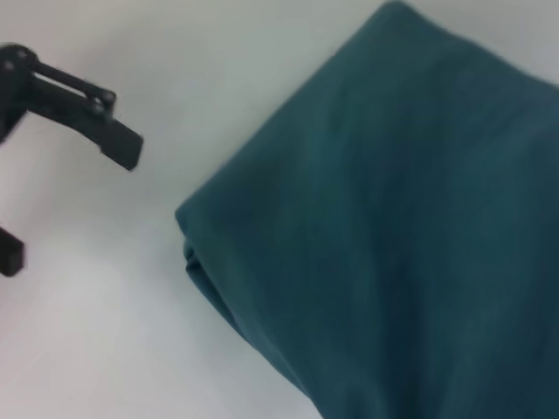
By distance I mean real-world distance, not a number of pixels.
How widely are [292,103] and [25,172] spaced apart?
203 millimetres

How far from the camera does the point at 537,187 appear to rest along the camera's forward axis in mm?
299

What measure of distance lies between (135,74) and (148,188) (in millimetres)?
103

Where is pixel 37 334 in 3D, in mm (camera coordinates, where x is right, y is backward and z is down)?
(-156, -338, 79)

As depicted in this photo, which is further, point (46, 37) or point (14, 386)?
point (46, 37)

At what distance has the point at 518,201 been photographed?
0.980 ft

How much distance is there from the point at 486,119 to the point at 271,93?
14.6 cm

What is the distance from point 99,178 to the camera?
0.379 meters

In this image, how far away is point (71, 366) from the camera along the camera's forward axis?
32.6 centimetres

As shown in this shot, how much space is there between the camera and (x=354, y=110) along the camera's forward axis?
1.139 feet

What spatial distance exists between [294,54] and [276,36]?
24 millimetres

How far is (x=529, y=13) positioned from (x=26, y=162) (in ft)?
1.219

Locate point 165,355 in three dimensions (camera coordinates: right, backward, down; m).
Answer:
(-0.071, -0.317, 0.086)

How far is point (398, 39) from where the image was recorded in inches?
14.57

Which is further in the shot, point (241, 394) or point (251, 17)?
point (251, 17)

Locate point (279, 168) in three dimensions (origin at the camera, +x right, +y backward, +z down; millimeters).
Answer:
(-3, -340, -28)

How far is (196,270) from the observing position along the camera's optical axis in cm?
32.5

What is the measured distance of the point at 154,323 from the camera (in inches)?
12.85

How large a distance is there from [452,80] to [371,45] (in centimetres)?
6.2

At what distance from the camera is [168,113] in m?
0.390
